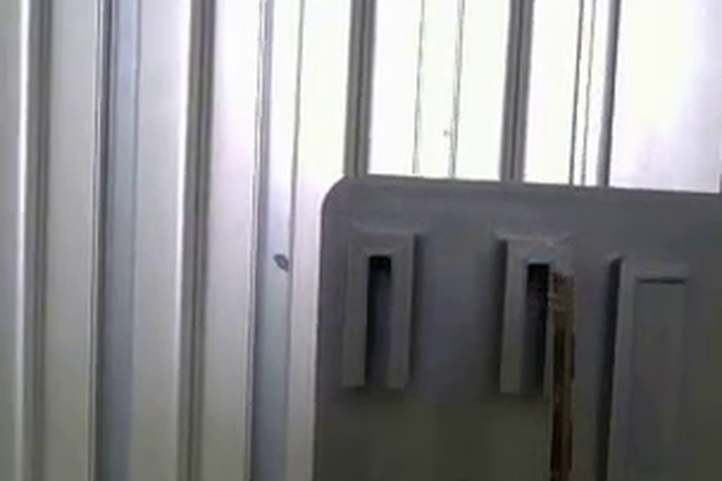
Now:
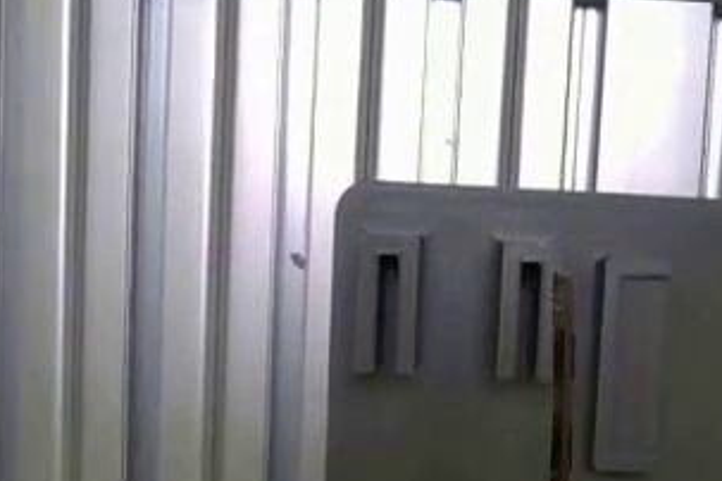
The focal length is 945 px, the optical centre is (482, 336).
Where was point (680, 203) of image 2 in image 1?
[700, 199]
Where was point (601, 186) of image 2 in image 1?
[614, 181]
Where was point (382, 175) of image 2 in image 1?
[374, 168]
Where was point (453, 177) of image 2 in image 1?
[452, 171]
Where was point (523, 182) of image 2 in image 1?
[528, 176]
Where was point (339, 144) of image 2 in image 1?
[327, 134]
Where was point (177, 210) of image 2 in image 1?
[148, 206]
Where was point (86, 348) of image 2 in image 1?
[49, 358]
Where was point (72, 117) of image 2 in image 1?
[33, 104]
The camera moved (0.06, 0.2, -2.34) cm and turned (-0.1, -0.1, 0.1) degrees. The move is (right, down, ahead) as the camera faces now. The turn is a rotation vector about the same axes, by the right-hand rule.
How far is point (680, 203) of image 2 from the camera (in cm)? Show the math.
Match in image 1: (700, 199)
Lens distortion: small
Without the rotation = (700, 199) rotated by (0.1, 0.1, -0.1) degrees = (702, 197)
Disparity in x = 702 - 680 = 22 px
Pixels from centre = 702 - 482 = 220 px
Depth = (focal length * move right - pixels from centre * move ahead) / disparity = (945 * 0.06 - 220 * (-2.34)) / 22 = (56.7 - (-514.8)) / 22 = 571.5 / 22 = 26.0 cm
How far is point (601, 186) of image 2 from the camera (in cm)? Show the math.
Match in image 1: (614, 181)
Lens distortion: small
Without the rotation = (614, 181) rotated by (0.1, 0.1, -0.1) degrees = (615, 179)
Disparity in x = 615 - 601 = 14 px
Pixels from centre = 615 - 482 = 133 px
Depth = (focal length * move right - pixels from centre * move ahead) / disparity = (945 * 0.06 - 133 * (-2.34)) / 14 = (56.7 - (-311.22)) / 14 = 367.92 / 14 = 26.3 cm
